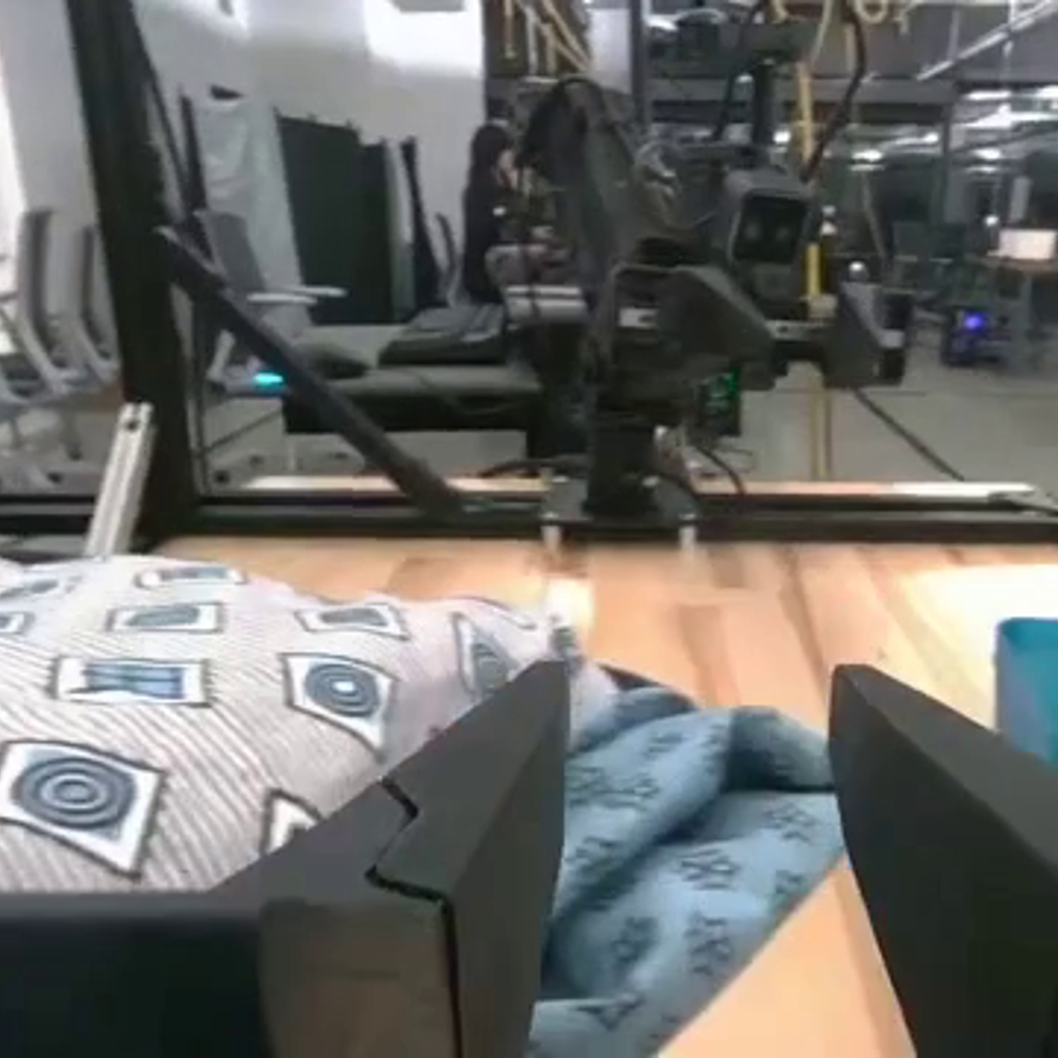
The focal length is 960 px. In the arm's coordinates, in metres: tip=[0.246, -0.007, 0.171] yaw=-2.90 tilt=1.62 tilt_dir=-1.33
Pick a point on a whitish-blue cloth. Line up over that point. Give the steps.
Whitish-blue cloth: at (703, 836)
Spot straight below the gripper: (700, 1012)
Offset right in the image ≈ 0.002 m
Offset up in the image ≈ 0.034 m
Image right, in the arm's axes = (cos(yaw), sin(yaw)) = (cos(-2.90), sin(-2.90)) = (-0.971, -0.239)
Image up, in the arm's axes = (-sin(yaw), cos(yaw)) = (0.239, -0.971)
Move = offset right · image right + offset up · image up = 0.002 · (-0.971, -0.239) + 0.034 · (0.239, -0.971) = (0.006, -0.033) m
New position = tip + move = (0.246, -0.007) + (0.006, -0.033) = (0.252, -0.040) m
Distance to move = √(0.006² + (-0.033)²) = 0.034 m
Lined up before moving (within 0.02 m)? 0.034 ≥ 0.02, so no
